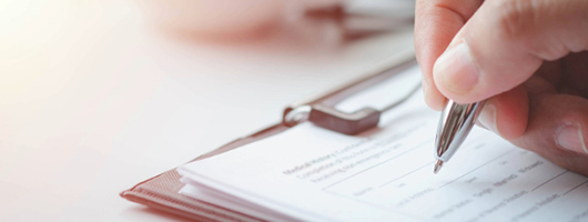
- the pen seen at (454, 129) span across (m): 0.012
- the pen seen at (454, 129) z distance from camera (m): 0.314
